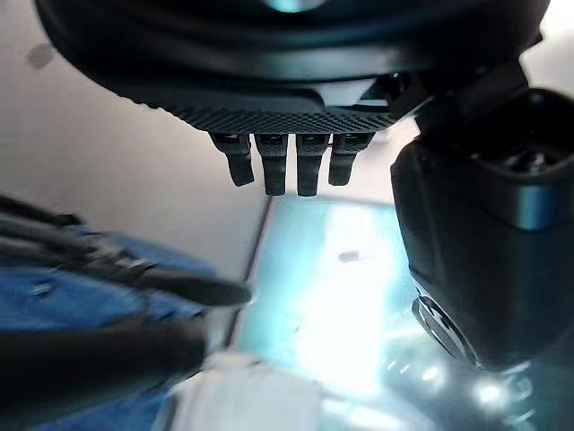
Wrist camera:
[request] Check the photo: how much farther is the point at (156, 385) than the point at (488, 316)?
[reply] About 81 mm further away.
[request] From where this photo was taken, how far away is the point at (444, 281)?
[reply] Roughly 67 mm from the viewpoint.
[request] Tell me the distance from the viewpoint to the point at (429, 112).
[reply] That's 54 mm.
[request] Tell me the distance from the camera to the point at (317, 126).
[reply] I'd say 77 mm.
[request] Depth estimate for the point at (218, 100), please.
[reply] The depth is 58 mm.
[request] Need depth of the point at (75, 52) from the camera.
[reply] About 48 mm from the camera.
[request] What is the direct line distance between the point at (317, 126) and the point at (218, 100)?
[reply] My estimate is 30 mm.
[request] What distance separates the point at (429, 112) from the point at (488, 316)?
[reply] 47 mm or so.
